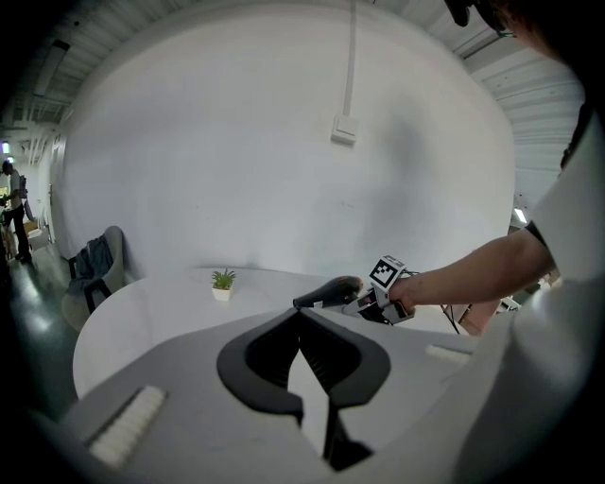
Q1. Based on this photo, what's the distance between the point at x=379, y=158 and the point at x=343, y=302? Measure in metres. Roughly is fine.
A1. 0.54 metres.

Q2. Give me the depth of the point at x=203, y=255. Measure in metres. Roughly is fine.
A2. 0.55 metres.

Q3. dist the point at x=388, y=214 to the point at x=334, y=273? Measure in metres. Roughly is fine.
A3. 0.34 metres.

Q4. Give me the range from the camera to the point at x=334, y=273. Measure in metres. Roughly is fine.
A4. 0.60 metres.

